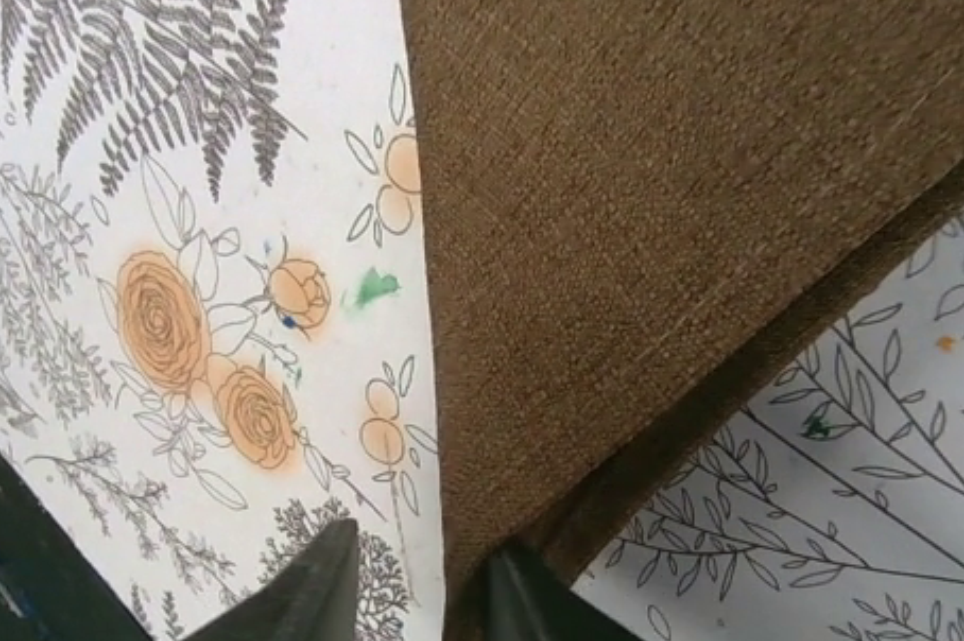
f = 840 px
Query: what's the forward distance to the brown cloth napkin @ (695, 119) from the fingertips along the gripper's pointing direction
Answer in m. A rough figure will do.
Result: 0.03 metres
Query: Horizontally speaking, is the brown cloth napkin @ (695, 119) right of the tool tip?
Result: yes
